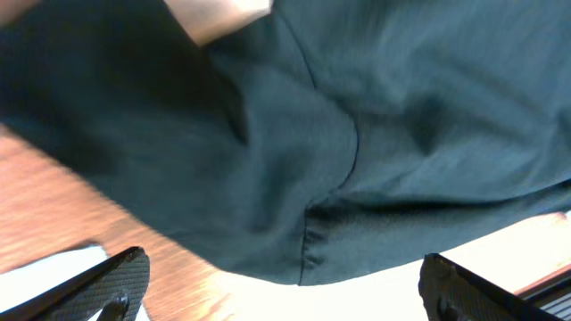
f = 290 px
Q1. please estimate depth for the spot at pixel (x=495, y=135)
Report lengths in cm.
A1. 18.5 centimeters

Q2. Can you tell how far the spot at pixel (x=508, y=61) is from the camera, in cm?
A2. 16.7 centimeters

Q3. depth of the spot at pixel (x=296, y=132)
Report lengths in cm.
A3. 15.7 centimeters

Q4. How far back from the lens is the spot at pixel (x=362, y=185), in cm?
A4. 18.1 centimeters

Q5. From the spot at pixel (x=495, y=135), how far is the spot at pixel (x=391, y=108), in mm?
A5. 79 millimeters

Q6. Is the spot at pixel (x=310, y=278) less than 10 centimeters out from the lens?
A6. No

